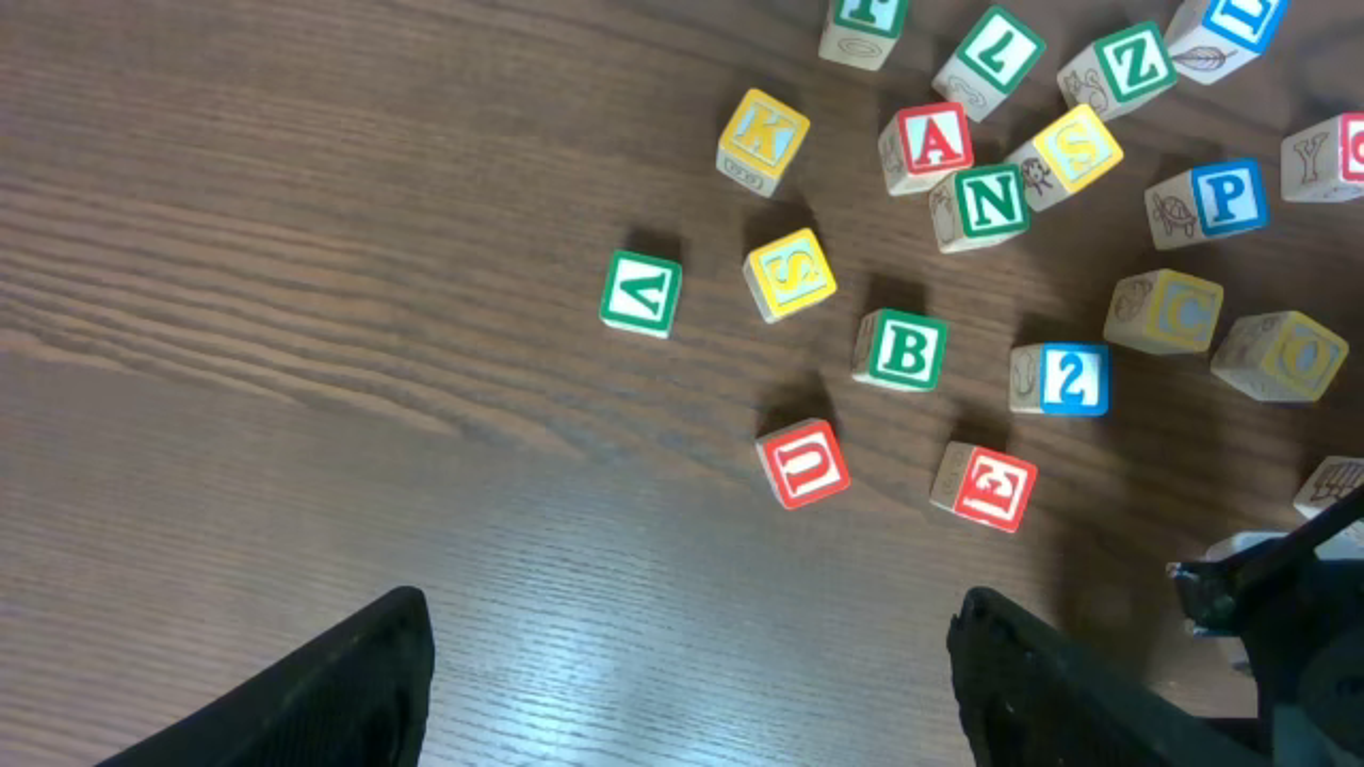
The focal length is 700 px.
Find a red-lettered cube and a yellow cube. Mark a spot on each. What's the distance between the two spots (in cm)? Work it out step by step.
Red-lettered cube: at (798, 450), depth: about 29.3 cm
Yellow cube: at (789, 273), depth: about 29.4 cm
Offset across the image: about 7.5 cm
Depth offset = 29.4 - 29.3 = 0.1 cm
Total distance = sqrt(offset across the image^2 + depth offset^2) = sqrt(7.5^2 + 0.1^2) = 7.5 cm
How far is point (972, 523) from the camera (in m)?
0.323
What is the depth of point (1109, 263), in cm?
32.5
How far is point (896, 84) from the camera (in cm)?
32.6
